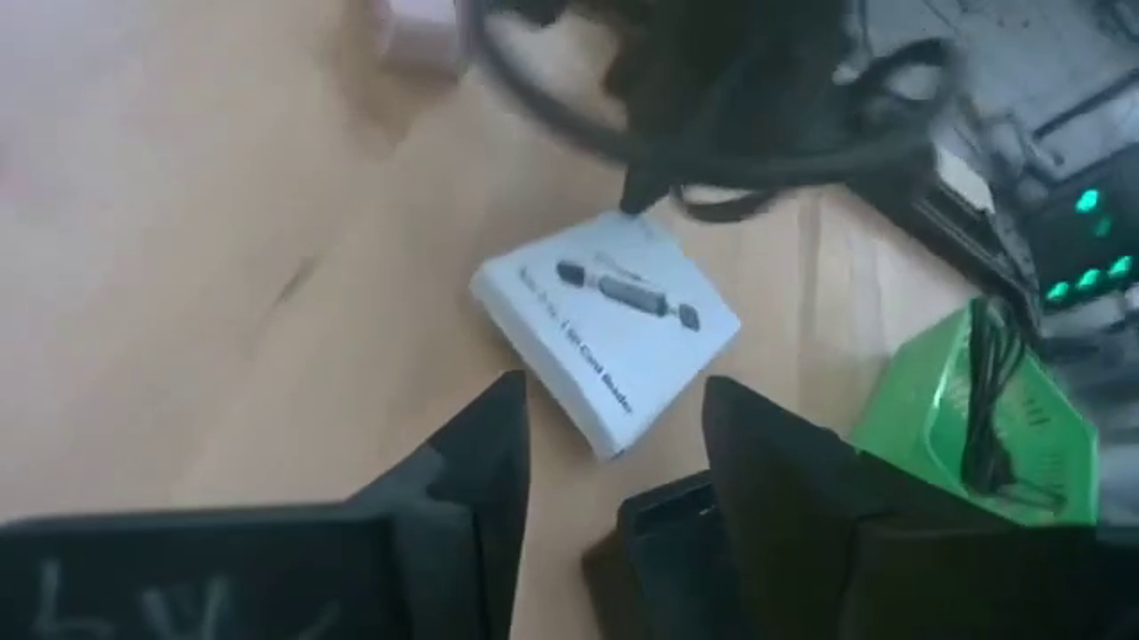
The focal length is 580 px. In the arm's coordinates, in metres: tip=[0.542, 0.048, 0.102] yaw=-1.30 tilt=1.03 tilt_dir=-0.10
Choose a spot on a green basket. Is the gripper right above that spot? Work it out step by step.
Green basket: at (912, 427)
Going straight down, the gripper lands at: (429, 524)
Gap right in the image ≈ 0.207 m
Gap up in the image ≈ 0.058 m
Image right, in the arm's axes = (cos(yaw), sin(yaw)) = (cos(-1.30), sin(-1.30)) = (0.267, -0.964)
Image up, in the arm's axes = (-sin(yaw), cos(yaw)) = (0.964, 0.267)
Move = gap right × image right + gap up × image up = 0.207 × (0.267, -0.964) + 0.058 × (0.964, 0.267) = (0.111, -0.184) m
New position = tip + move = (0.542, 0.048) + (0.111, -0.184) = (0.653, -0.136) m
Distance to move = √(0.111² + (-0.184)²) = 0.215 m
Lined up (within 0.02 m)? 0.215 ≥ 0.02, so no
